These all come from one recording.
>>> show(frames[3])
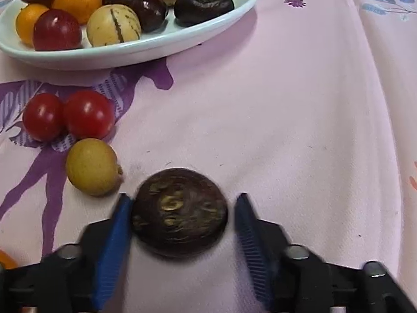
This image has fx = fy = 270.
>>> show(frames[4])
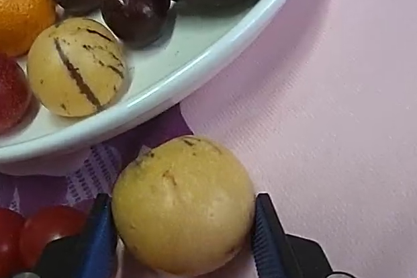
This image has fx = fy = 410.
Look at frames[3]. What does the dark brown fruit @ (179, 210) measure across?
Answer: 38 millimetres
